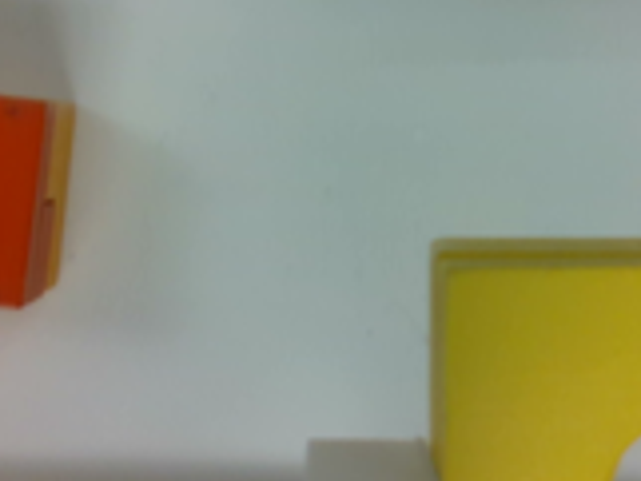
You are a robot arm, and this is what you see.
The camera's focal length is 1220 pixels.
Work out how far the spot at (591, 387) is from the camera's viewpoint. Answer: 0.115 metres
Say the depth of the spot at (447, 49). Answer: 0.261 metres
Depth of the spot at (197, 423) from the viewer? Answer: 0.268 metres
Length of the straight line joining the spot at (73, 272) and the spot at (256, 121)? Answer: 0.051 metres
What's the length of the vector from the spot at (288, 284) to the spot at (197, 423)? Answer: 0.036 metres
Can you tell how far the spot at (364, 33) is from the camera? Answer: 0.260 metres
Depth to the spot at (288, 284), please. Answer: 0.265 metres
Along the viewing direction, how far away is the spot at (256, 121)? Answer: 0.262 metres
